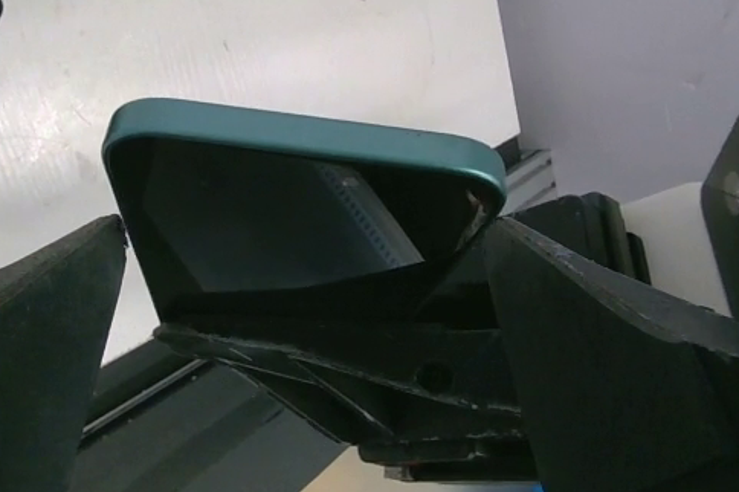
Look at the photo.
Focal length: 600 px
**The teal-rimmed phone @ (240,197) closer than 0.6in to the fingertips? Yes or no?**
No.

